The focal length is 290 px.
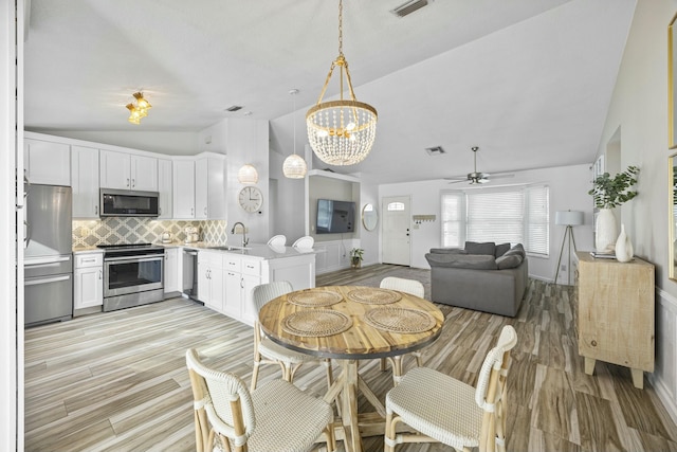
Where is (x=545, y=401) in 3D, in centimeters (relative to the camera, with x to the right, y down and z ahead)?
(148, 126, 211)

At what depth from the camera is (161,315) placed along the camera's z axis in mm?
3941

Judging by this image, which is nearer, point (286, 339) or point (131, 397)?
point (286, 339)

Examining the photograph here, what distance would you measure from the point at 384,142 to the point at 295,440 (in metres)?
5.58

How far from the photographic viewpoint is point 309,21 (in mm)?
2484

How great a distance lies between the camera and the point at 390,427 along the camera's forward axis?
1.36 m

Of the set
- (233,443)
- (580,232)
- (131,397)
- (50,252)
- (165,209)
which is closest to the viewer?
(233,443)

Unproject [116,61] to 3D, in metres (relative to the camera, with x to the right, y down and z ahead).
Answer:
(-2.09, -1.55, 2.77)

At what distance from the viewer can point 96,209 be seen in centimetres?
418

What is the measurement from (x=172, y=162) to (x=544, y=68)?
5.49 m

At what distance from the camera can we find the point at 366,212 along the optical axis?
8.48 meters

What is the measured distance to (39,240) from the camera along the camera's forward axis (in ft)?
11.4

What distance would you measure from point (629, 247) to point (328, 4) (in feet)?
9.96

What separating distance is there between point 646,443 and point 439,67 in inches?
155

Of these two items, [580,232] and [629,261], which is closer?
[629,261]

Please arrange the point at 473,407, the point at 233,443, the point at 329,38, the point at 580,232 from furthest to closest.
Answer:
the point at 580,232
the point at 329,38
the point at 473,407
the point at 233,443

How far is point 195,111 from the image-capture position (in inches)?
173

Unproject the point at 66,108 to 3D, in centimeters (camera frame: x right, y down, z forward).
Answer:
(-330, -142, 355)

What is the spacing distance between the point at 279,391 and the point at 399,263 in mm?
7279

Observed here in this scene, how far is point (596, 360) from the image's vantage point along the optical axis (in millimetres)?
2615

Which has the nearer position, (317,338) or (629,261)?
(317,338)

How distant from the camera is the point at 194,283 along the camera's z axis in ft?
14.7

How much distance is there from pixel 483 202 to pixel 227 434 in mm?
7209
